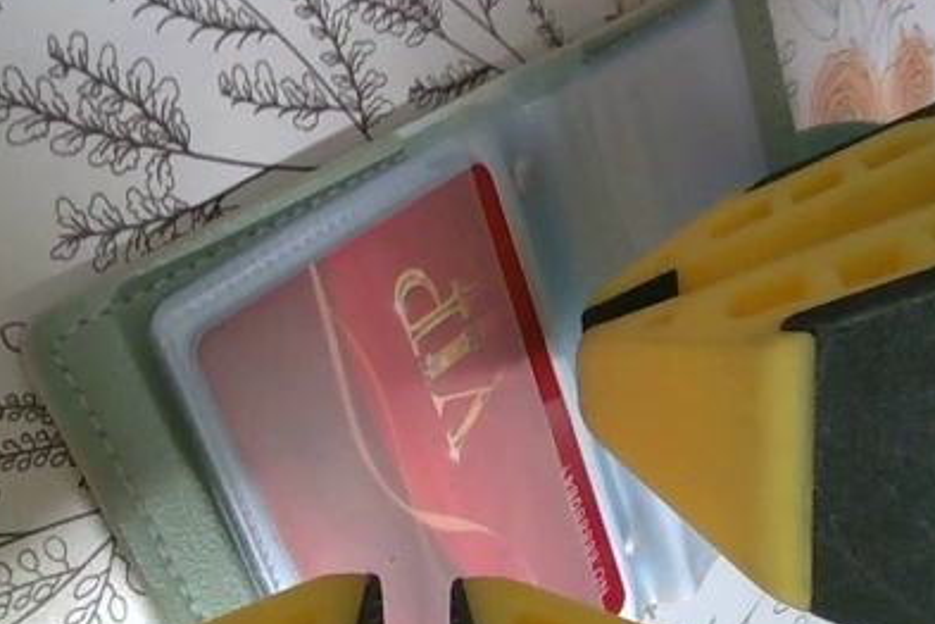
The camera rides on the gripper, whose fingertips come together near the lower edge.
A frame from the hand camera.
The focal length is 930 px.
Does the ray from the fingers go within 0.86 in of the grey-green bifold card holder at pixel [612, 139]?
No
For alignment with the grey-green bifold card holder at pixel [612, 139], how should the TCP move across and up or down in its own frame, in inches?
1.4 in to the right; 0.9 in up
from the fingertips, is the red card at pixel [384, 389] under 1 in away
No
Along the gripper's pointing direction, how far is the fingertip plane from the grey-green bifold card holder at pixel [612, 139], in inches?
3.4 in
